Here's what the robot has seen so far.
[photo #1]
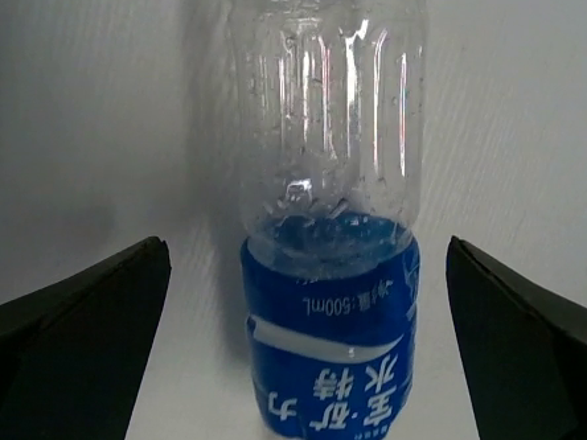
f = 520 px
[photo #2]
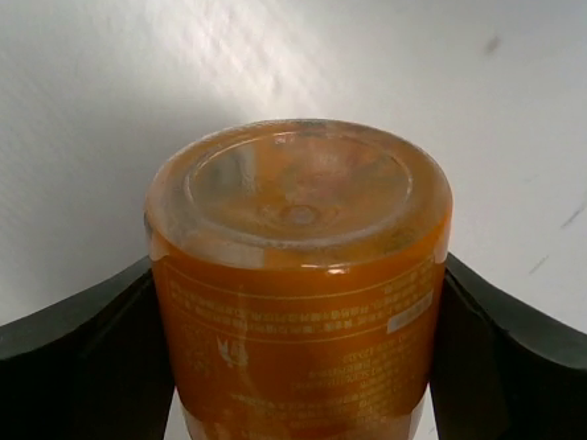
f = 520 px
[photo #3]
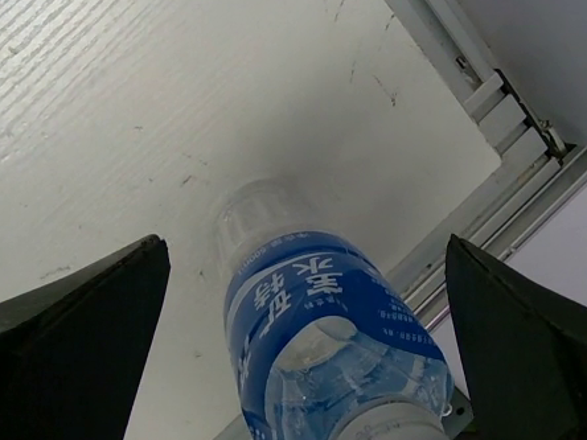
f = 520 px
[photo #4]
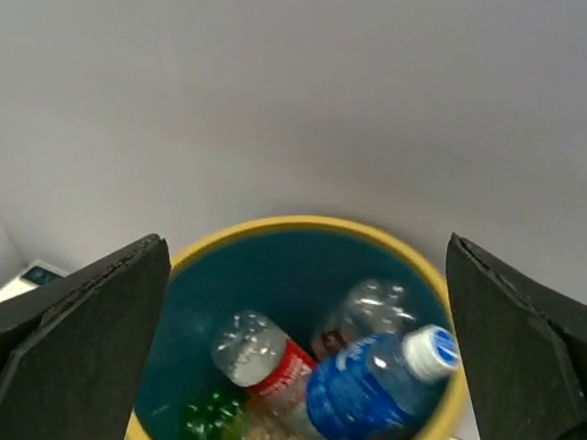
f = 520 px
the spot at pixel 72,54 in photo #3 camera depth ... 10.0 inches
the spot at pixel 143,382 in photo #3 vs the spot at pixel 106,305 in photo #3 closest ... The spot at pixel 106,305 in photo #3
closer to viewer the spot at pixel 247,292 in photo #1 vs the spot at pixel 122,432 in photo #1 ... The spot at pixel 122,432 in photo #1
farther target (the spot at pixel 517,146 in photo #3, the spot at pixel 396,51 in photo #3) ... The spot at pixel 517,146 in photo #3
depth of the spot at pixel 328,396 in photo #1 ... 6.8 inches
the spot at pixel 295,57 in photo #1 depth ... 7.8 inches
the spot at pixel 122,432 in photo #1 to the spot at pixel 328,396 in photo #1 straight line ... 2.8 inches
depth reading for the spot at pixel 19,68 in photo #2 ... 8.3 inches
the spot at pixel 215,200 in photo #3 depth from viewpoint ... 11.4 inches
